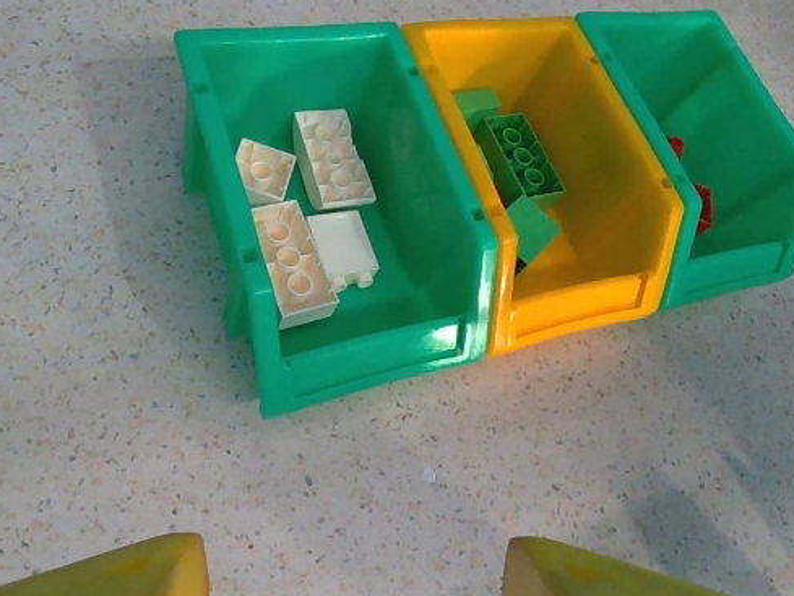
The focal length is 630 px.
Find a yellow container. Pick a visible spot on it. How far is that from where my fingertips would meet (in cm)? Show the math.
Where the fingertips would meet: at (354, 570), depth ≈ 9.3 cm
Yellow container: at (546, 67), depth ≈ 39.4 cm
Ahead = object depth - fingertip depth = 39.4 - 9.3 = 30.1 cm
Right of the fingertips ≈ 12.4 cm
Down from the fingertips ≈ -20.4 cm
Distance = √(ahead² + right² + down²) = √(30.1² + 12.4² + (-20.4)²) = 38.4 cm
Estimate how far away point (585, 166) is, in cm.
38.6
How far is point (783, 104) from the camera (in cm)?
53.9
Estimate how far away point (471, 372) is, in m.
0.357
